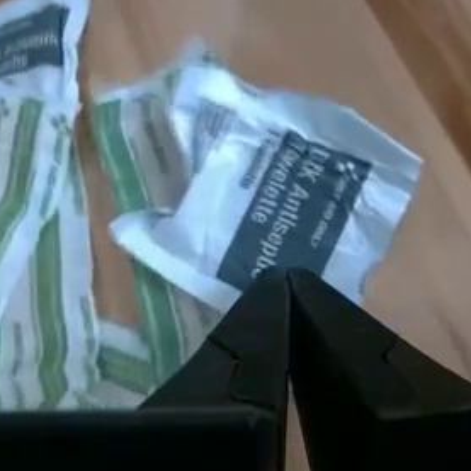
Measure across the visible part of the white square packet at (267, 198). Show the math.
True size: about 5.0 cm
Edge pixels: (216, 306), (315, 99)
Size in pixels = sqrt((315 - 216)^2 + (306 - 99)^2) = 229 px
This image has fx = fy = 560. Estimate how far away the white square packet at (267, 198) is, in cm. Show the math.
Depth = focal length * true size / size in pixels = 560 * 5.0 / 229 = 12.2 cm
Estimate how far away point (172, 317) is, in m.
0.12
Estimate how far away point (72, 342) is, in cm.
12.6
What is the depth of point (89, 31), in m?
0.16
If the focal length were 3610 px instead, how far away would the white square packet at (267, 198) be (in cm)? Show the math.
Depth = focal length * true size / size in pixels = 3610 * 5.0 / 229 = 78.8 cm
